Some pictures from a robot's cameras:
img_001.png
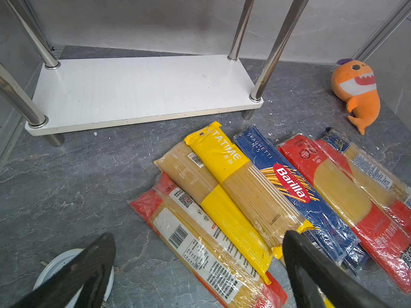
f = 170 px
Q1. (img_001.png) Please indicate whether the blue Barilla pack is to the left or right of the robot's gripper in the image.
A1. Right

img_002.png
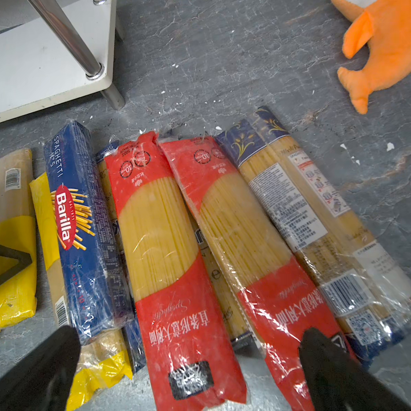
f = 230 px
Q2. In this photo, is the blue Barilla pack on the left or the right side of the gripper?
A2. Left

